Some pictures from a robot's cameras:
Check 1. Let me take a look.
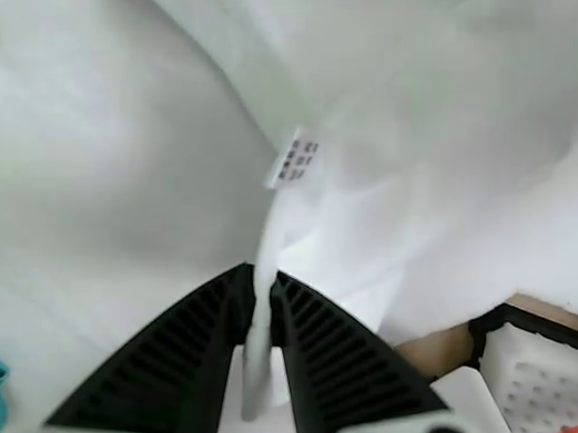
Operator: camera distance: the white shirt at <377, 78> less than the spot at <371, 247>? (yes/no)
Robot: Yes.
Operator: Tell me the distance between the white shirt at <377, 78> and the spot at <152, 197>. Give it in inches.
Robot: distance from the white shirt at <377, 78> to the spot at <152, 197> is roughly 3.0 inches
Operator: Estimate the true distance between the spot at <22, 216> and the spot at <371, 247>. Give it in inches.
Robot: The distance from the spot at <22, 216> to the spot at <371, 247> is 4.3 inches.
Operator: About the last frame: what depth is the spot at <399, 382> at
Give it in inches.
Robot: The spot at <399, 382> appears at a camera distance of 3.6 inches.
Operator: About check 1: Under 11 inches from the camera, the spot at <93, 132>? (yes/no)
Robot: Yes.
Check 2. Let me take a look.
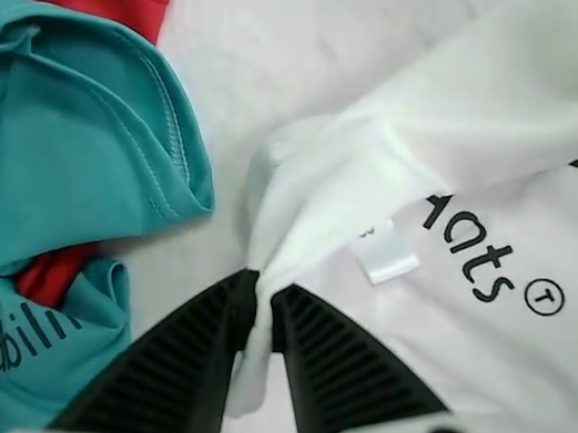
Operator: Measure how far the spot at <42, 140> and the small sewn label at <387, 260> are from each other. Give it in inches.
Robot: A straight line from the spot at <42, 140> to the small sewn label at <387, 260> would be 5.3 inches long.
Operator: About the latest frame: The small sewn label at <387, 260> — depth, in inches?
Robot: The z-distance from the camera to the small sewn label at <387, 260> is 7.0 inches.
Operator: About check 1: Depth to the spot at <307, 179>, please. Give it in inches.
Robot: The image puts the spot at <307, 179> at a depth of 5.8 inches.
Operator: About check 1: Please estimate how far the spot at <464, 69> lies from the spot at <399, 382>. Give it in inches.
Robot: The Euclidean distance from the spot at <464, 69> to the spot at <399, 382> measures 3.7 inches.
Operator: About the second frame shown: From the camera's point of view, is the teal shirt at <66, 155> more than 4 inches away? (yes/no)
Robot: Yes.
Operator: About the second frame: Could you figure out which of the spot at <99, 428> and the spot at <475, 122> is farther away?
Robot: Of the spot at <99, 428> and the spot at <475, 122>, the camera is farther from the spot at <475, 122>.
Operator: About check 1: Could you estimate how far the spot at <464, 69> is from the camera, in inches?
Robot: The spot at <464, 69> is at a depth of 5.6 inches.
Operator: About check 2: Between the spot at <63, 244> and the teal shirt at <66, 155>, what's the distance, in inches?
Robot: The spot at <63, 244> and the teal shirt at <66, 155> sit about 1.3 inches from each other.
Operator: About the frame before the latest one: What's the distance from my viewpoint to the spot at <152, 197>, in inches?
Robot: The camera is separated from the spot at <152, 197> by 6.2 inches.
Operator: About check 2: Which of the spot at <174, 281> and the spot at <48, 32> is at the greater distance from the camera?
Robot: Between the spot at <174, 281> and the spot at <48, 32>, the greater distance from the camera belongs to the spot at <174, 281>.
